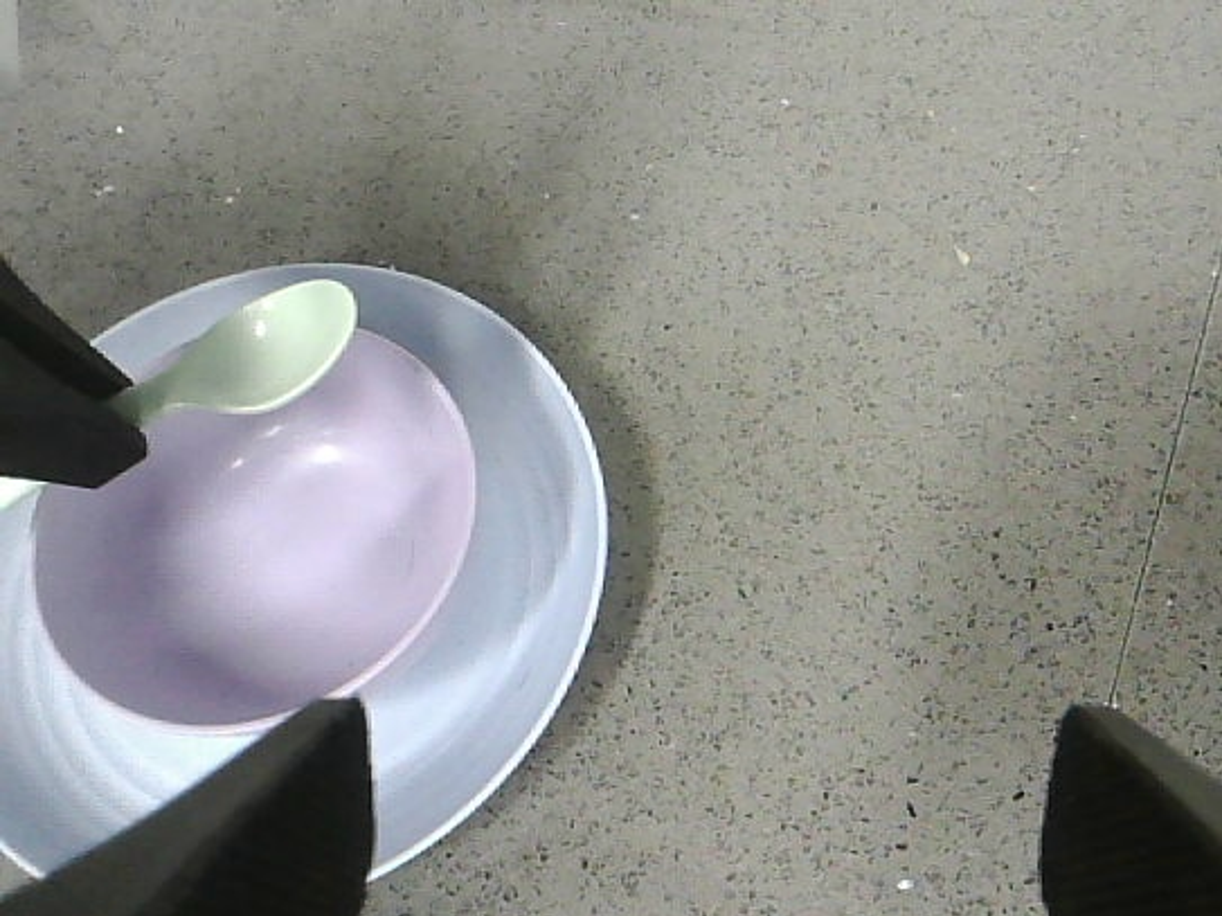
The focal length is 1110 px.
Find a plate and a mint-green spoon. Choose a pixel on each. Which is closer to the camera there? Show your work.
Plate: at (462, 707), depth ~ 36.6 cm
Mint-green spoon: at (266, 349), depth ~ 31.6 cm
Depths: 31.6 < 36.6
Closer: mint-green spoon
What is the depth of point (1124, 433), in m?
0.400
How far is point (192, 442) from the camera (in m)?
0.382
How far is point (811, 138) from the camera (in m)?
0.466
